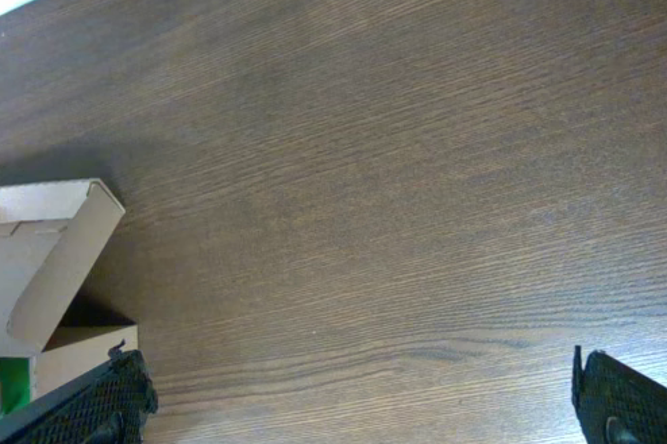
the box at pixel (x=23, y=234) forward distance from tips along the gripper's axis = 275 millimetres
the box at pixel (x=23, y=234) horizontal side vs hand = Left
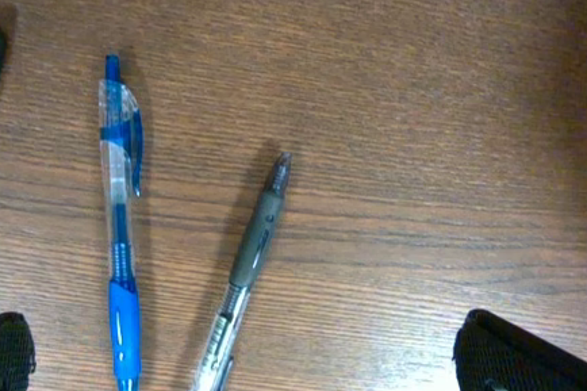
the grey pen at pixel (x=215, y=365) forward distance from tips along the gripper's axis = 57 millimetres
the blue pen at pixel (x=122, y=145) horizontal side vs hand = Left
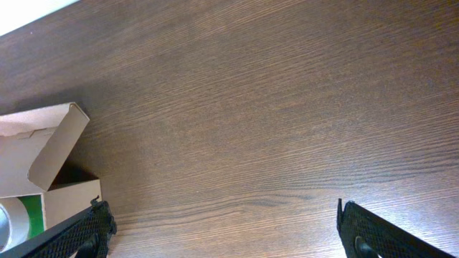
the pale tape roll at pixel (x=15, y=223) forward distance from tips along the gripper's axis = 180 millimetres
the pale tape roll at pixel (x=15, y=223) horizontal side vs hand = Left
